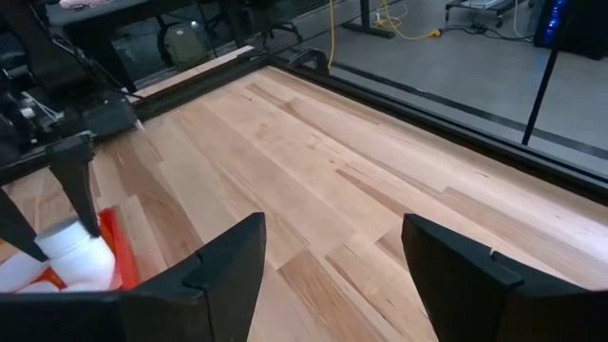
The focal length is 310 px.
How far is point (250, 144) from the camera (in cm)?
48.2
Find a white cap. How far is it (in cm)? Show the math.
Position in the image: (66, 233)
Edge pixels: (54, 225), (68, 249)
Size in pixels = √((68 - 54)² + (249 - 225)²) = 28 px
True size ≈ 2.3 cm
Depth = focal length × true size / size in pixels = 310 × 2.3 / 28 = 25.5 cm
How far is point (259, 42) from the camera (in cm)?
333.0
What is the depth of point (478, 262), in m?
0.068
